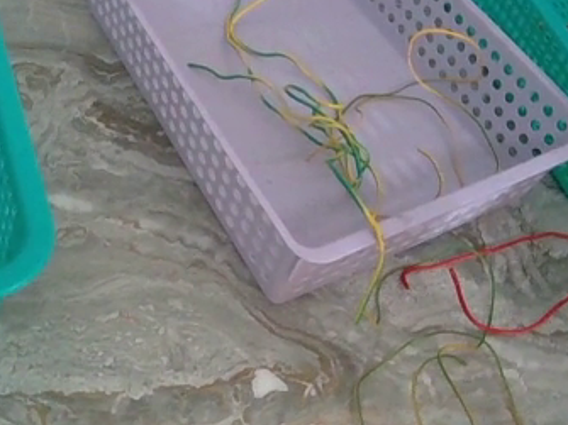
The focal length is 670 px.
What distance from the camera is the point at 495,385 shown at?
0.445 meters

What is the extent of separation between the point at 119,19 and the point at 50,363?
0.847 feet

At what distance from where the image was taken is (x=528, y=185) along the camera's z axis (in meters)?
0.507

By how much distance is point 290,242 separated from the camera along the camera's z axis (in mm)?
369

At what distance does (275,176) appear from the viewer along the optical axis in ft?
1.623

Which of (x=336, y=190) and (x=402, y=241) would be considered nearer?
(x=402, y=241)

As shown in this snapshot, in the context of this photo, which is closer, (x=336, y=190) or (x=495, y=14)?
(x=336, y=190)

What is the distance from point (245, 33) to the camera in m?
0.577

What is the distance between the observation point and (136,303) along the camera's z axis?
413 millimetres

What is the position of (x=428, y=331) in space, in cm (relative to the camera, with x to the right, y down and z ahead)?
(9.5, 7.9, 45.5)

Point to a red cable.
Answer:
[521, 329]

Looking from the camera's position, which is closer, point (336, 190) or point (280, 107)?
point (336, 190)

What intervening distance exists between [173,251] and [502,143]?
0.276 m

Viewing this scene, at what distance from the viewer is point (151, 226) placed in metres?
0.448

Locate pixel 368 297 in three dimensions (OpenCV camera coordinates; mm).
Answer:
(56, 57, 459)

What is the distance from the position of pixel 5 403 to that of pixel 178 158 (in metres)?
0.212

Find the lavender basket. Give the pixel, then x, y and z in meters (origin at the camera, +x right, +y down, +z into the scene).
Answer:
(160, 93), at (-0.088, -0.084, 0.465)

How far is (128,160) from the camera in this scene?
47.4 centimetres
